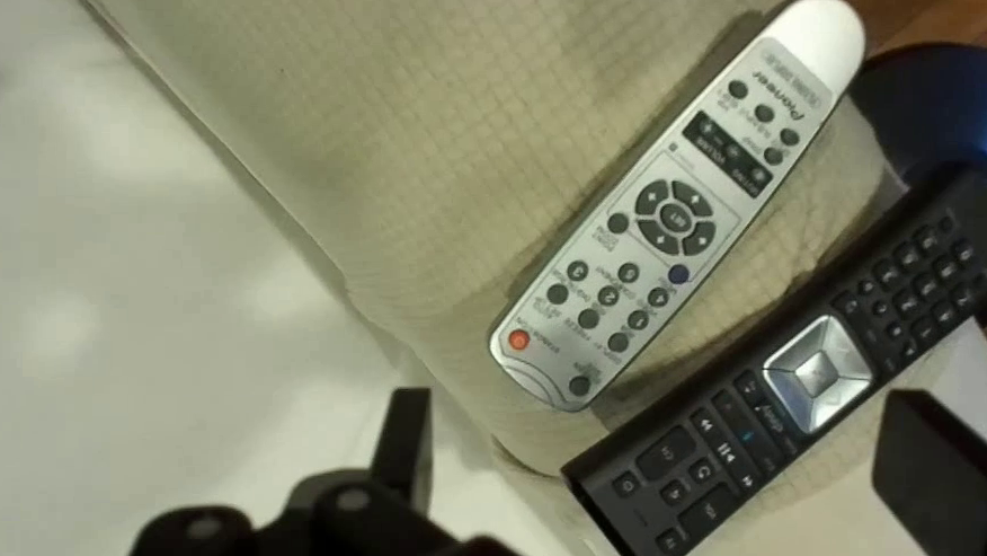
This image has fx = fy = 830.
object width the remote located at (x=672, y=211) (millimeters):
44
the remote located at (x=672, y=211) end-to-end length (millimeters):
165
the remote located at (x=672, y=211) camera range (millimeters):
275
